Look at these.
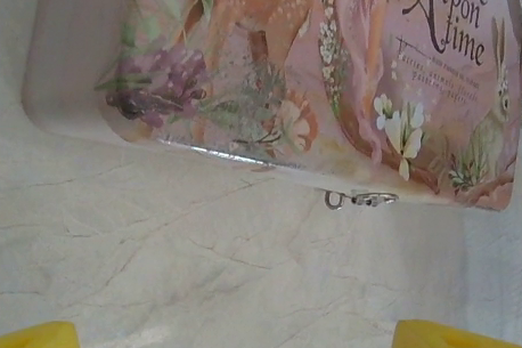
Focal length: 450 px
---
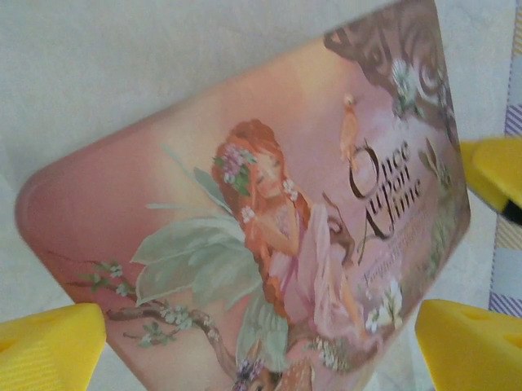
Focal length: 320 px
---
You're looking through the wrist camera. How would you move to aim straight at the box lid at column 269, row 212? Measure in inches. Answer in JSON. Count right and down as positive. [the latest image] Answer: {"right_in": 0.2, "down_in": -0.5}
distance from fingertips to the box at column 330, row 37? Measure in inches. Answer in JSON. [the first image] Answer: {"estimate_in": 3.9}
